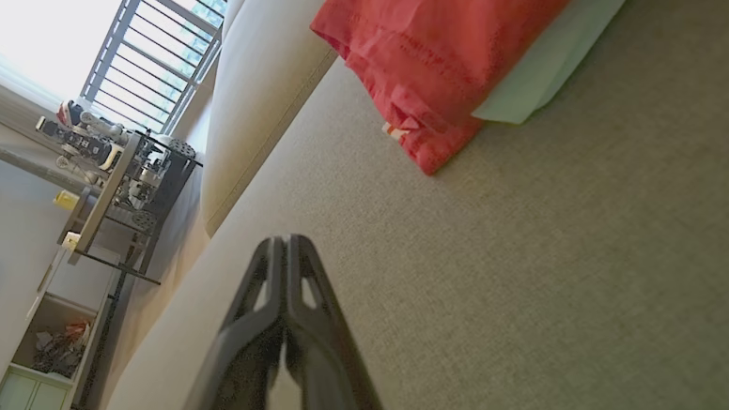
i need the depth for point x=725, y=321

131 mm.

i need the depth for point x=597, y=97

174 mm.

i need the depth for point x=201, y=5

3651 mm.

